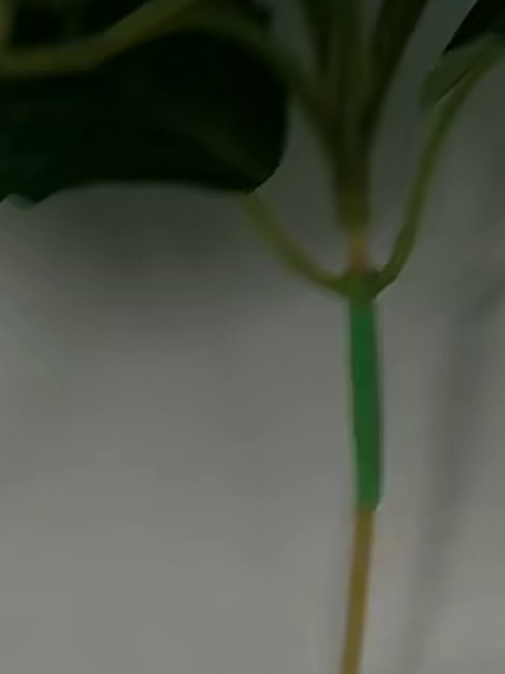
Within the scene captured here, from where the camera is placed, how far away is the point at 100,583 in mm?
170

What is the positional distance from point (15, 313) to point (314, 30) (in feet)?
0.215

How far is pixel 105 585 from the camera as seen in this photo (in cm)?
16.9

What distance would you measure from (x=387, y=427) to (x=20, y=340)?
0.062 metres

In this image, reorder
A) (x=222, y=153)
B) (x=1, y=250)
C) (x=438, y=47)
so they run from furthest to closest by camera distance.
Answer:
(x=1, y=250) > (x=438, y=47) > (x=222, y=153)

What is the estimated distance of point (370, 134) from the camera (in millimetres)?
140

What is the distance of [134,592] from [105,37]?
0.331 feet

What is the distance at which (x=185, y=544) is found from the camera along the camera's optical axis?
0.538ft

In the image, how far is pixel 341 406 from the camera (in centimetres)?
15.2

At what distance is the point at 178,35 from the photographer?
107mm

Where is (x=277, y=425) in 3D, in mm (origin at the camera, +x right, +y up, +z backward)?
(4, -15, -155)

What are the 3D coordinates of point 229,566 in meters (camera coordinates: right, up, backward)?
(-0.004, -0.040, -0.163)

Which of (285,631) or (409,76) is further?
(285,631)

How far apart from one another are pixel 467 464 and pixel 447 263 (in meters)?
0.032

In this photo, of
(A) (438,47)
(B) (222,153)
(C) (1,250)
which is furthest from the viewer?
(C) (1,250)

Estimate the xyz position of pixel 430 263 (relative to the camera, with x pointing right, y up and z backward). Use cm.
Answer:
(2.7, 1.1, -14.3)

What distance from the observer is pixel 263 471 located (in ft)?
0.517

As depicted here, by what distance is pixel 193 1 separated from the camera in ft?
0.344

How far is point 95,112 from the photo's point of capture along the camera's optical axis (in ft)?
0.345

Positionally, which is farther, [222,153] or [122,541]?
[122,541]

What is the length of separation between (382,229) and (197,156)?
1.65 inches
